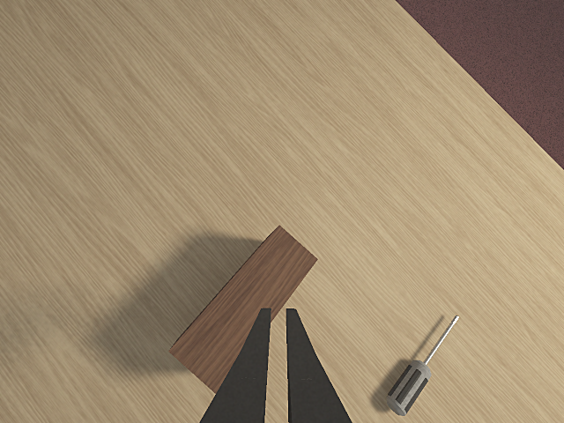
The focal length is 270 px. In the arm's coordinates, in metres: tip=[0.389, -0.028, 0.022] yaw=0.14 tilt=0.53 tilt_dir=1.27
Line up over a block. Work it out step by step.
Block: at (242, 307)
Where the gripper would land: (260, 308)
Error right in the picture ~ -0.012 m
Error up in the picture ~ 0.001 m
Picture right, in the arm's axes = (cos(yaw), sin(yaw)) = (cos(0.14), sin(0.14)) = (0.990, 0.140)
Picture up, in the arm's axes = (-sin(yaw), cos(yaw)) = (-0.140, 0.990)
Move = error right * picture right + error up * picture up = -0.012 * (0.990, 0.140) + 0.001 * (-0.140, 0.990) = (-0.012, -0.001) m
Target = tip + move = (0.389, -0.028) + (-0.012, -0.001) = (0.377, -0.029) m
Distance to move = sqrt((-0.012)**2 + (-0.001)**2) = 0.012 m
Lined up to begin with (within 0.02 m)? 0.012 < 0.02, so yes
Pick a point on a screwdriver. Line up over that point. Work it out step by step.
Screwdriver: at (413, 380)
Where the gripper would land: (260, 308)
Error right in the picture ~ 0.144 m
Error up in the picture ~ -0.059 m
Picture right, in the arm's axes = (cos(yaw), sin(yaw)) = (cos(0.14), sin(0.14)) = (0.990, 0.140)
Picture up, in the arm's axes = (-sin(yaw), cos(yaw)) = (-0.140, 0.990)
Move = error right * picture right + error up * picture up = 0.144 * (0.990, 0.140) + (-0.059) * (-0.140, 0.990) = (0.151, -0.038) m
Target = tip + move = (0.389, -0.028) + (0.151, -0.038) = (0.540, -0.066) m
Distance to move = sqrt(0.151**2 + (-0.038)**2) = 0.156 m
Lined up to begin with (within 0.02 m)? 0.156 >= 0.02, so no
